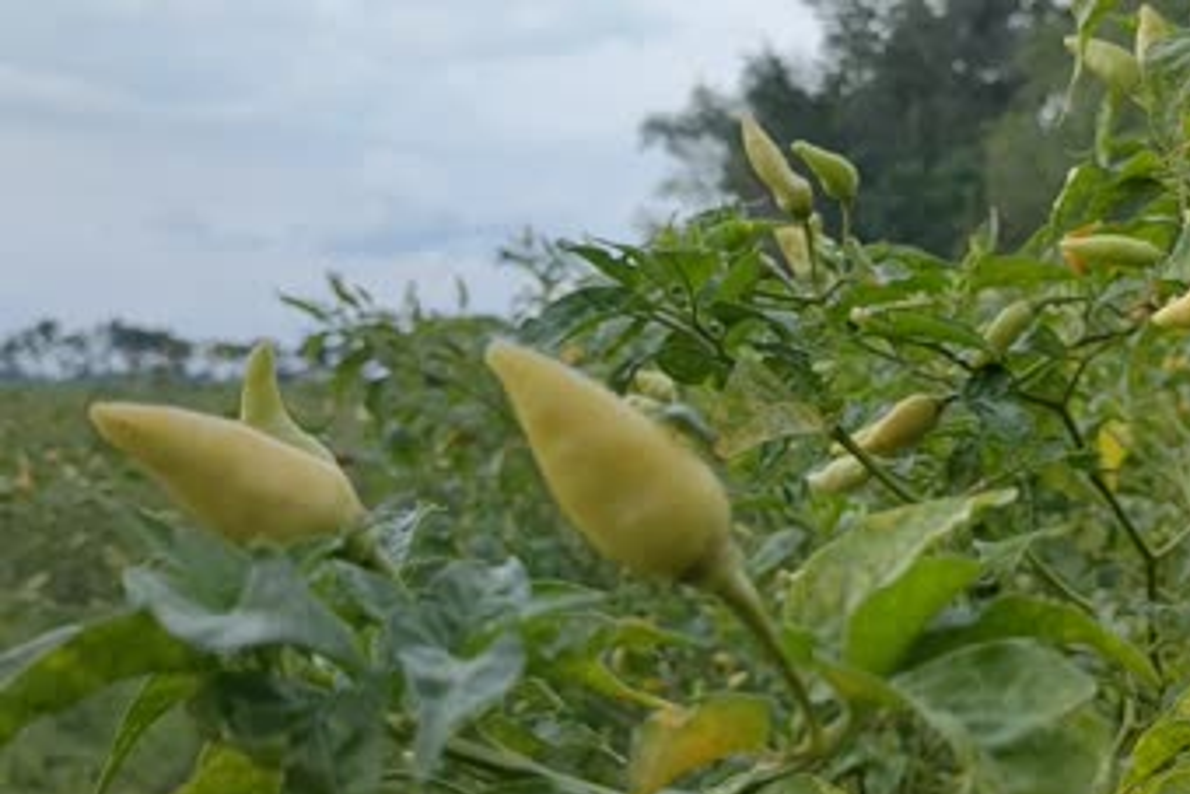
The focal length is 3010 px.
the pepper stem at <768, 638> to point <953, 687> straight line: 0.029 meters
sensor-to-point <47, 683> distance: 0.404 meters
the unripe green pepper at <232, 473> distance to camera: 0.436 meters
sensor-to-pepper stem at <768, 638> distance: 0.422 meters
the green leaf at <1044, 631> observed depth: 0.437 meters
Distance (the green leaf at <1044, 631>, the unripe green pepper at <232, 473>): 0.120 meters
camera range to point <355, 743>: 0.406 meters
